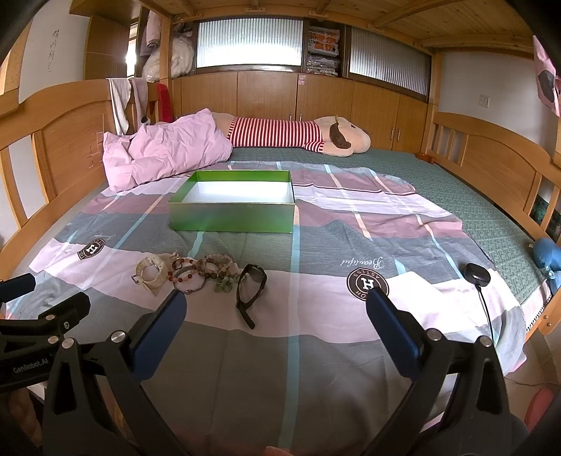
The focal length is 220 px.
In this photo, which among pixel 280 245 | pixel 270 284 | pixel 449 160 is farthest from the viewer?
pixel 449 160

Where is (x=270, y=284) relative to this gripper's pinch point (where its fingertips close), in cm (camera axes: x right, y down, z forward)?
(-1.2, 5.5, 21.7)

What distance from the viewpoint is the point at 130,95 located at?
69.9 centimetres

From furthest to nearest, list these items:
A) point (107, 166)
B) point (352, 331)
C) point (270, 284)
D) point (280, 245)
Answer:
point (107, 166)
point (280, 245)
point (270, 284)
point (352, 331)

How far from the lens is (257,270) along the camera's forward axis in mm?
365

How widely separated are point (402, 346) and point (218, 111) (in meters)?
1.47

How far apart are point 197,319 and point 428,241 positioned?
0.54m

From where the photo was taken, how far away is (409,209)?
591mm

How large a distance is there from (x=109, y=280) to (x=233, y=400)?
0.31m

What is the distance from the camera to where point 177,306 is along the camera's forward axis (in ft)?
0.30

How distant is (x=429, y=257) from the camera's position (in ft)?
1.32

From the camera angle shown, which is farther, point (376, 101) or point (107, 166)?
point (376, 101)

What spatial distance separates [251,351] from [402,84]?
1.82m

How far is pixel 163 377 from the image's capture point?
0.20 m

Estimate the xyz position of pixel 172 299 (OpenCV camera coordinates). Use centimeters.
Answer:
(-4.9, 3.3, 8.9)

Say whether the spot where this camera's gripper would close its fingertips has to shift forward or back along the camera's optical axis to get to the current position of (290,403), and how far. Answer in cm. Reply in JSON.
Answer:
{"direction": "forward", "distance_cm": 5.7}

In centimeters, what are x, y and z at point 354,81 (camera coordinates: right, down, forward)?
(51.9, -98.7, 113.9)

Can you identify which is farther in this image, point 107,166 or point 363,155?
point 363,155

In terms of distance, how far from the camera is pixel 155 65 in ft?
3.05

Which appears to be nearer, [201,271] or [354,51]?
[201,271]

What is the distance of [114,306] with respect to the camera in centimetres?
26.8

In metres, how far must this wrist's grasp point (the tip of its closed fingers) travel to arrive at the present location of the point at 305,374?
0.17

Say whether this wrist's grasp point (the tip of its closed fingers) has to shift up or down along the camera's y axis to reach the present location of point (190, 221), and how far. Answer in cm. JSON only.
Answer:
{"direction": "up", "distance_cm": 5.0}

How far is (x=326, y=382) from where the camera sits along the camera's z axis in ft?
0.69

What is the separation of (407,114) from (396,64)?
0.41 metres

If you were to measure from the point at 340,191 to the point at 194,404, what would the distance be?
0.67m

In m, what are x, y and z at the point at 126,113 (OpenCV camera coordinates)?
(-0.706, -0.537, 0.717)
